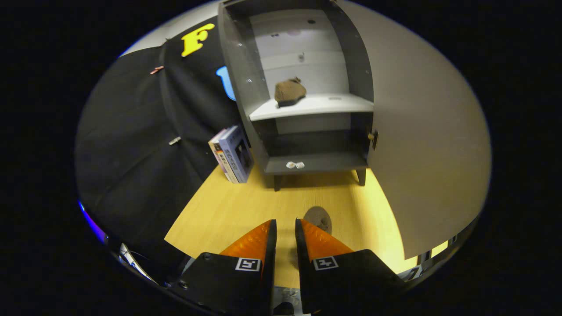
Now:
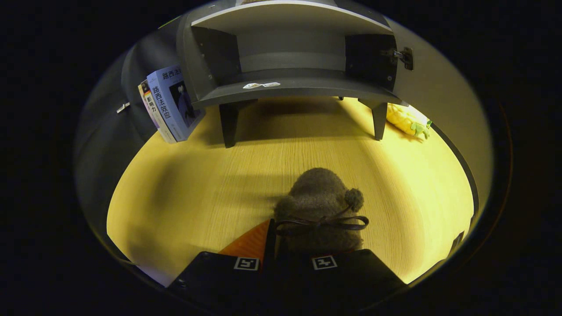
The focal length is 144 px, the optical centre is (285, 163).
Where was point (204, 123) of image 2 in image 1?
[254, 170]
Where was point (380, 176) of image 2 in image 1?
[354, 209]
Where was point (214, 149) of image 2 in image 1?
[268, 191]
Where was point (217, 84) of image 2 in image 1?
[269, 156]
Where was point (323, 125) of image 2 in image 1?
[330, 178]
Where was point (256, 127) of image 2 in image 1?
[291, 179]
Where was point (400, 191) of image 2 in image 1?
[365, 217]
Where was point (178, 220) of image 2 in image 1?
[251, 227]
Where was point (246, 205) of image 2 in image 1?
[287, 221]
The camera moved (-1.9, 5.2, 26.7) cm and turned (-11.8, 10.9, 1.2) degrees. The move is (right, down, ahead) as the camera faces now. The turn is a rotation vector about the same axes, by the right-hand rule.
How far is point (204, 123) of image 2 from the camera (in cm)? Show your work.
In image 1: (254, 170)
Lens distortion: too large to triangulate
Depth ≈ 38.0 cm
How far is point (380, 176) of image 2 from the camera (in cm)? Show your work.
In image 1: (354, 209)
Lens distortion: too large to triangulate
Depth ≈ 21.4 cm
